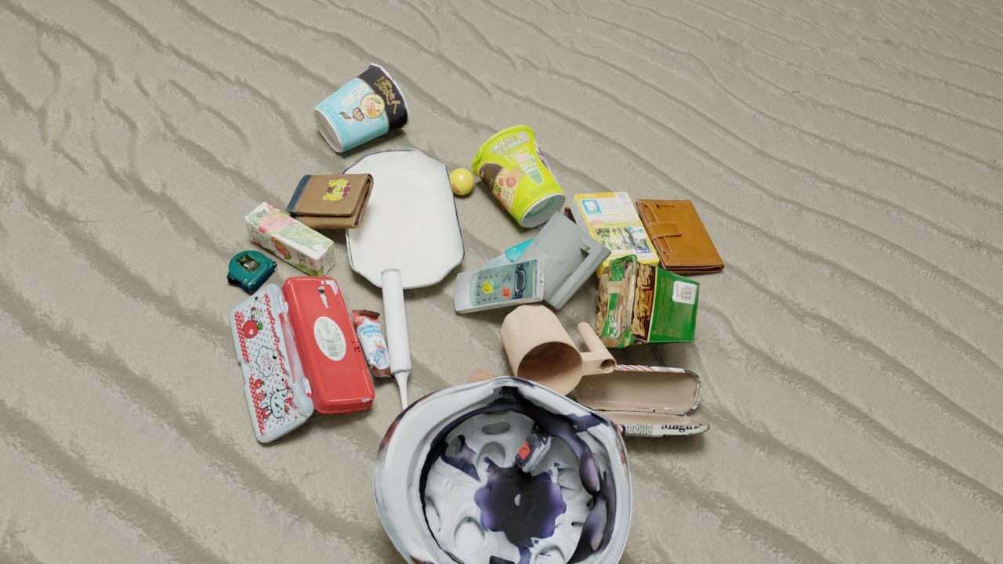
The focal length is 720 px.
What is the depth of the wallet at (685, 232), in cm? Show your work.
Endpoints: (636, 200), (723, 268)
True size ≈ 16.5 cm
Size in the image = sqrt((723 - 636)^2 + (268 - 200)^2) = 110 px
Distance from the camera = focal length * true size / size in the image = 720 * 16.5 / 110 = 108.0 cm
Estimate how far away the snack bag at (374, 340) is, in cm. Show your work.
Endpoints: (364, 309), (380, 378)
True size ≈ 8.9 cm
Size in the image = sqrt((380 - 364)^2 + (378 - 309)^2) = 71 px
Distance from the camera = focal length * true size / size in the image = 720 * 8.9 / 71 = 90.3 cm
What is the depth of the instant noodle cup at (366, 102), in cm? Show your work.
Endpoints: (326, 142), (399, 86)
True size ≈ 14.3 cm
Size in the image = sqrt((399 - 326)^2 + (142 - 86)^2) = 92 px
Distance from the camera = focal length * true size / size in the image = 720 * 14.3 / 92 = 111.9 cm
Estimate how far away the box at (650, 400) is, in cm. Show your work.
Endpoints: (575, 398), (699, 404)
True size ≈ 15.2 cm
Size in the image = sqrt((699 - 575)^2 + (404 - 398)^2) = 124 px
Distance from the camera = focal length * true size / size in the image = 720 * 15.2 / 124 = 88.3 cm
